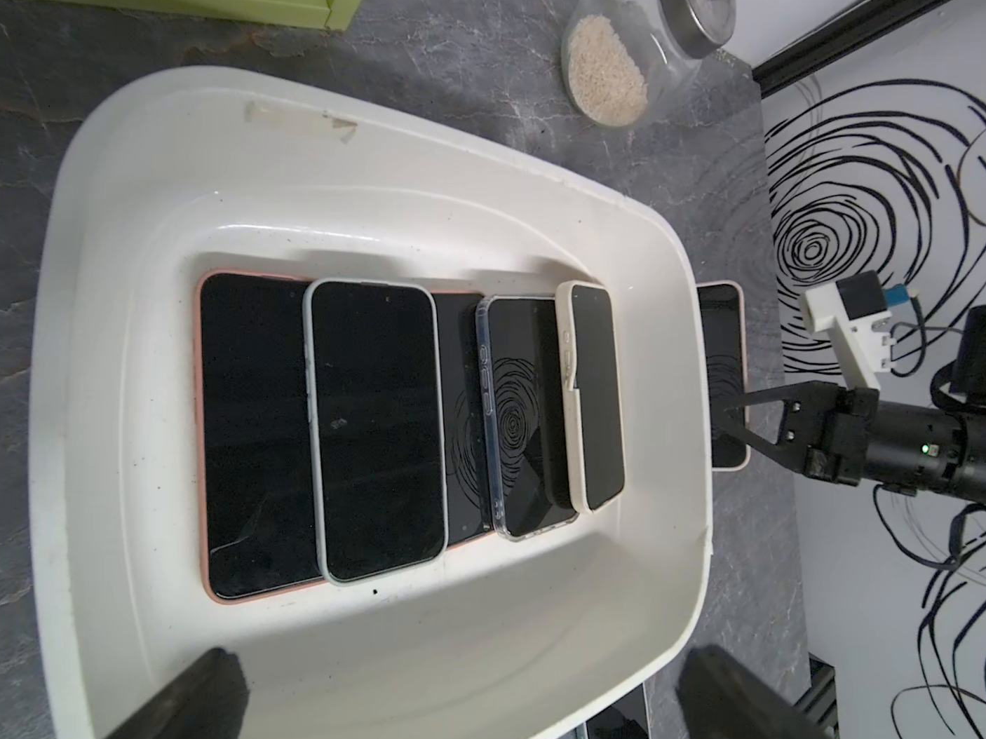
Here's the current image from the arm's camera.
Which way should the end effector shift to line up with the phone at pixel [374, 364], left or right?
left
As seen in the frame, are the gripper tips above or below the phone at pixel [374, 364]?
below
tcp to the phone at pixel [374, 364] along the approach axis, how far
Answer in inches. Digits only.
6.6
